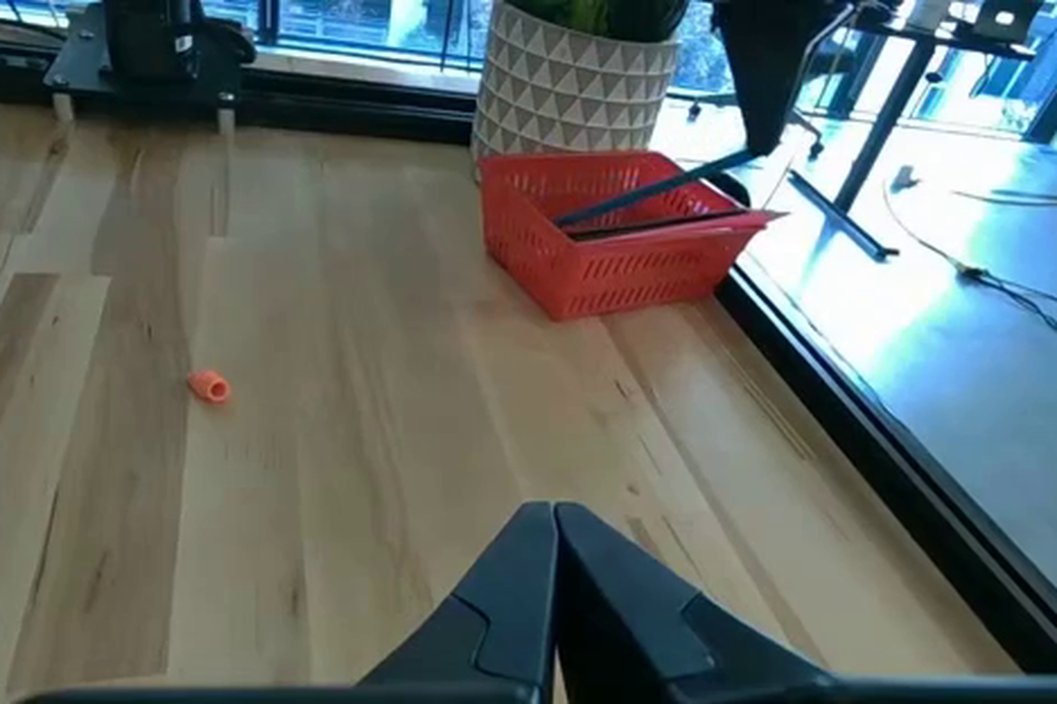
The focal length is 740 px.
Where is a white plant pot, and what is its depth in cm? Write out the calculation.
Pixel: (574, 86)
Opposite edges: (481, 79), (659, 110)
Apparent size = sqrt((659 - 481)**2 + (110 - 79)**2) = 181 px
Real size ~ 12.4 cm
Distance = focal length * real size / apparent size = 740 * 12.4 / 181 = 50.7 cm
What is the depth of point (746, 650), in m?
0.06
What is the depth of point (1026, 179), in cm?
384.0
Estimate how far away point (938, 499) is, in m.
0.34
